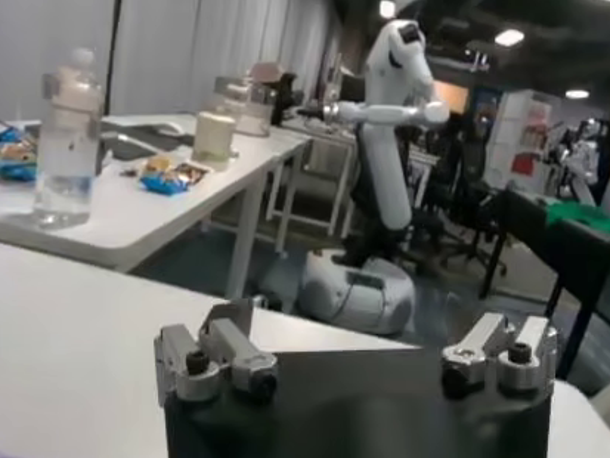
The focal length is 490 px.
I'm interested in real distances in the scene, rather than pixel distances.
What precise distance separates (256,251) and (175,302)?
99.34 inches

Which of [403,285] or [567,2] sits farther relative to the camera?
[567,2]

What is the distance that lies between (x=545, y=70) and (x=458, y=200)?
13.989ft

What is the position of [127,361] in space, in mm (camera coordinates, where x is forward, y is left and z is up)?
(433, 149, -112)

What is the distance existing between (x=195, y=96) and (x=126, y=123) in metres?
2.800

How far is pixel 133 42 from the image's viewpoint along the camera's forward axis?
3.151 meters

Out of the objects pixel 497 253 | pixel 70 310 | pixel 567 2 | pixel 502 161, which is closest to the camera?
pixel 70 310

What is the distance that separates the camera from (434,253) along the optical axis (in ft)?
12.234

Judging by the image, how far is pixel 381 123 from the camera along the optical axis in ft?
6.251

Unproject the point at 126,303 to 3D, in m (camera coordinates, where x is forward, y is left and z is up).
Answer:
(0.526, 0.182, -0.077)

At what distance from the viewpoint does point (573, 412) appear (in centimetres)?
49.7

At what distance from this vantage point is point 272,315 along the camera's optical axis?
0.567 meters

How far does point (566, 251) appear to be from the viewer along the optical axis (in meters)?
2.096

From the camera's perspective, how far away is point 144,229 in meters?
0.747

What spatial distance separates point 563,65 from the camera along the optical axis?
6496 mm

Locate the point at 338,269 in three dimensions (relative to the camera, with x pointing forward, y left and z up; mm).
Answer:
(2259, -162, -187)

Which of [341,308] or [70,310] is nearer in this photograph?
[70,310]

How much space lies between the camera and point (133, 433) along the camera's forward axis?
356 mm

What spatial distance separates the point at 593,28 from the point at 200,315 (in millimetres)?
7570

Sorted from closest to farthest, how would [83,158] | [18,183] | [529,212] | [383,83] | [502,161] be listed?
[83,158], [18,183], [383,83], [529,212], [502,161]

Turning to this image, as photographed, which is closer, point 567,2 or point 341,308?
point 341,308

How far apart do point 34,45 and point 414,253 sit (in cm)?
259.5

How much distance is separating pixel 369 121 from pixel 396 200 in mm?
419
